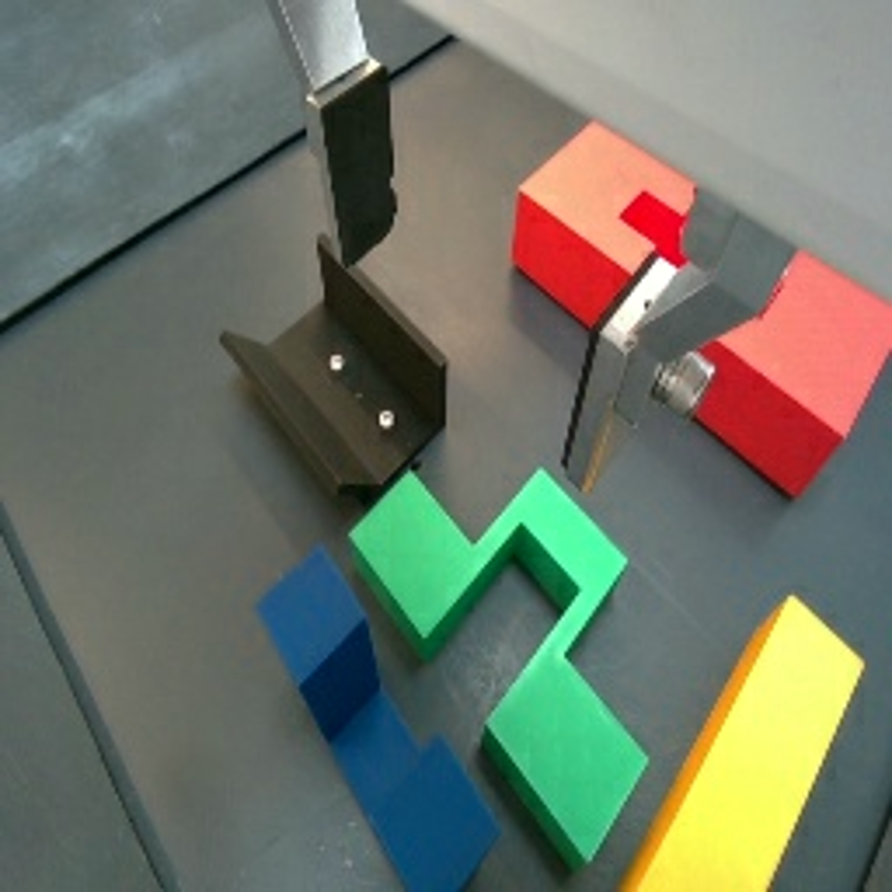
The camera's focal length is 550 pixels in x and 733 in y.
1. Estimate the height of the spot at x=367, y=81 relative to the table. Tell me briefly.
It's 22.2 centimeters up.
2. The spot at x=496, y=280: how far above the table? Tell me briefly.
It's 0.0 centimeters up.
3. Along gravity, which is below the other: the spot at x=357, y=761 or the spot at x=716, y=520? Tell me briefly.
The spot at x=716, y=520 is lower.
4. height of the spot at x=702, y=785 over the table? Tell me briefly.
It's 3.7 centimeters up.
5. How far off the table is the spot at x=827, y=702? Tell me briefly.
It's 3.7 centimeters up.
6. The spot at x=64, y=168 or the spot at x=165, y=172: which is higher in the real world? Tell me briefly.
It's the spot at x=64, y=168.
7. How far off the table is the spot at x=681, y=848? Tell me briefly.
It's 3.7 centimeters up.
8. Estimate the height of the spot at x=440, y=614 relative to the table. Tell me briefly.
It's 3.0 centimeters up.
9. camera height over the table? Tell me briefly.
It's 28.9 centimeters up.
